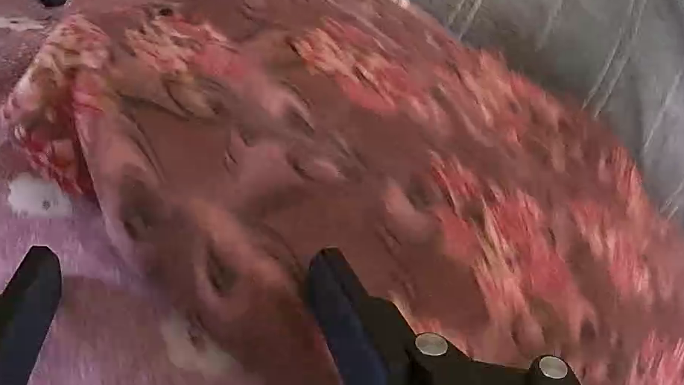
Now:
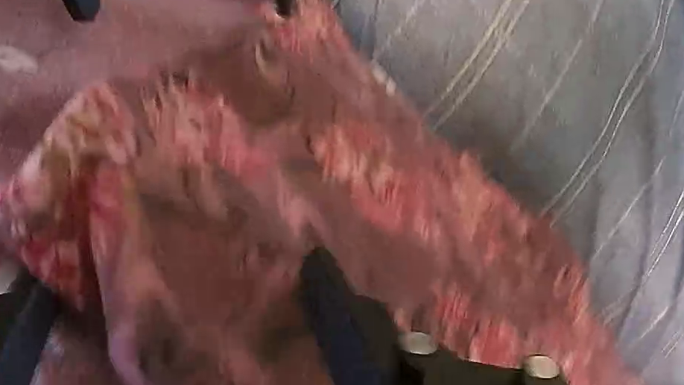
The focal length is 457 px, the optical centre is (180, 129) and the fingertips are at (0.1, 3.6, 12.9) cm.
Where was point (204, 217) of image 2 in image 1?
[187, 112]
